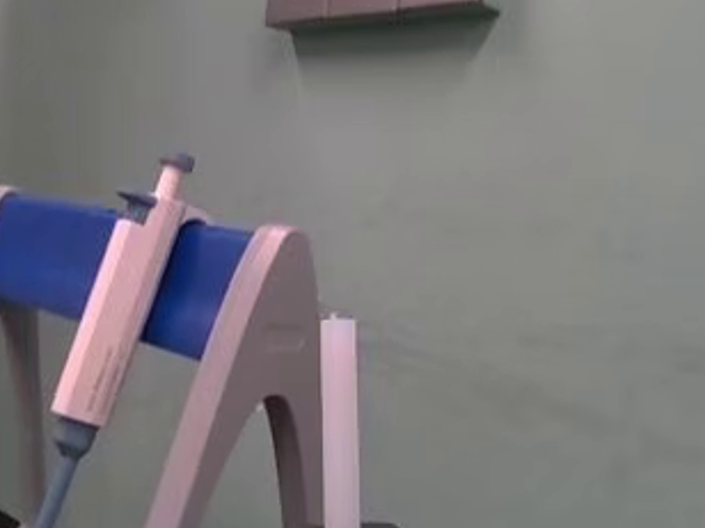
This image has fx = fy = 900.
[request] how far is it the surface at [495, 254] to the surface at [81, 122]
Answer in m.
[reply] 0.681 m
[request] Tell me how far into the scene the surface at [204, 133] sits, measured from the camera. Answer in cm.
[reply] 103.9 cm
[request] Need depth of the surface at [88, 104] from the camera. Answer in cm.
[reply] 120.0 cm
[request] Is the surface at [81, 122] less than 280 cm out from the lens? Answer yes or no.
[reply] yes
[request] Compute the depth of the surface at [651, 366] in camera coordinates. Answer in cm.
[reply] 68.8 cm
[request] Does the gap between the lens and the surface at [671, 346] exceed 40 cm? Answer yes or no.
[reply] yes
